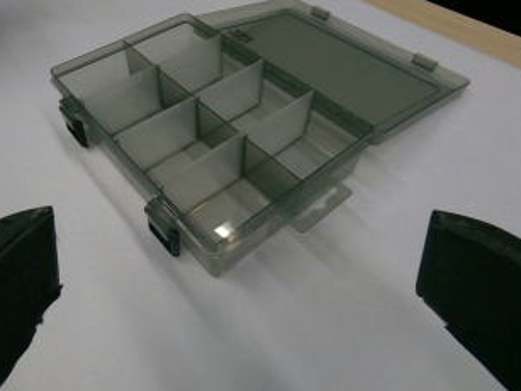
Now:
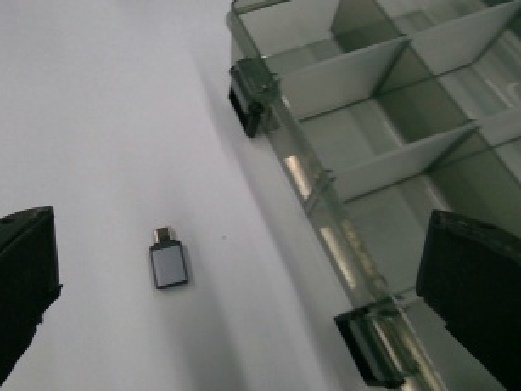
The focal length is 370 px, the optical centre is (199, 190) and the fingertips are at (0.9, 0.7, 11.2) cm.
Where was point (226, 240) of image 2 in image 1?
[78, 211]
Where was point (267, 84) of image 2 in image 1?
[78, 107]
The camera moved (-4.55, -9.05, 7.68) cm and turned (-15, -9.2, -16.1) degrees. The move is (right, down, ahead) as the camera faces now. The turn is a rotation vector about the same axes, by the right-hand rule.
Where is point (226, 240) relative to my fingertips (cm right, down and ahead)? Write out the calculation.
In image 1: (78, 211)
Lens distortion: small
With the camera's turn undone = (78, 211) rotated by (15, 9.2, 16.1) degrees = (150, 89)
Shift in y = 89 − 240 = -151 px
Pixels from centre = 89 − 190 = -101 px
Depth = (focal length × move down − pixels from centre × move ahead) / shift = (370 × (-9.05) − (-101) × 7.68) / (-151) = (-3348.5 − (-775.68)) / (-151) = -2572.82 / (-151) = 17.0 cm
Right of the camera = (x − centre x) × depth / focal length = (226 − 199) × 17.0 / 370 = 1.2 cm
Down from the camera = (y − centre y) × depth / focal length = (240 − 190) × 17.0 / 370 = 2.3 cm
Offset = (right, down, depth) − fingertips = (1.2, 2.3, 17.0) − (0.9, 0.7, 11.2) = (0.3, 1.6, 5.8) cm
Is that point where the fingertips would close? no
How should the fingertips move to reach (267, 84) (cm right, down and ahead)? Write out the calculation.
In image 1: (78, 107)
Lens distortion: small
With the camera's turn undone = (78, 107) rotated by (15, 9.2, 16.1) degrees = (175, -23)
Shift in y = -23 − 84 = -107 px
Pixels from centre = -23 − 190 = -213 px
Depth = (focal length × move down − pixels from centre × move ahead) / shift = (370 × (-9.05) − (-213) × 7.68) / (-107) = (-3348.5 − (-1635.84)) / (-107) = -1712.66 / (-107) = 16.0 cm
Right of the camera = (x − centre x) × depth / focal length = (267 − 199) × 16.0 / 370 = 2.9 cm
Down from the camera = (y − centre y) × depth / focal length = (84 − 190) × 16.0 / 370 = -4.6 cm
Offset = (right, down, depth) − fingertips = (2.9, -4.6, 16.0) − (0.9, 0.7, 11.2) = (2.0, -5.3, 4.8) cm
Is that point where the fingertips would close? no
